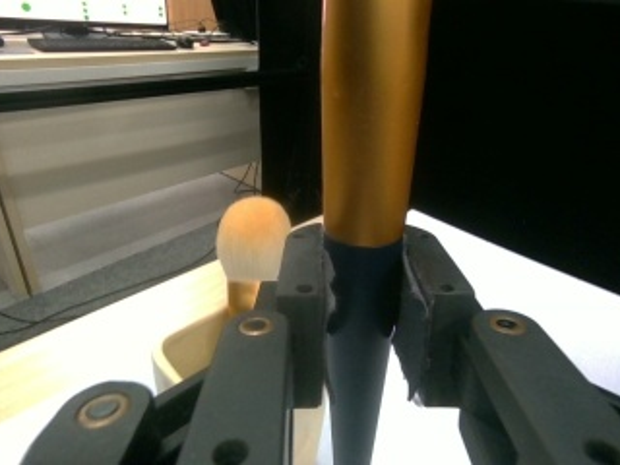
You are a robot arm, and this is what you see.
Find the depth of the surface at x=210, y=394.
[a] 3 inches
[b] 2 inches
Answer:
b
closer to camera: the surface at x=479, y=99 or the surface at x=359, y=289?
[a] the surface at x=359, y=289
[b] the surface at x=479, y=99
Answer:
a
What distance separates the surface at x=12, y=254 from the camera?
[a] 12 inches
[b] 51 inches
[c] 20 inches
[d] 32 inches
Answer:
b
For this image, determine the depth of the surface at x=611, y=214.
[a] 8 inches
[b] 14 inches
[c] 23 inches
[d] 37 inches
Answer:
d
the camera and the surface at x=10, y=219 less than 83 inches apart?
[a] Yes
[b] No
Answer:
a
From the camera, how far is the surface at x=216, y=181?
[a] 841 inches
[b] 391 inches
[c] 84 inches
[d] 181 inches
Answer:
c
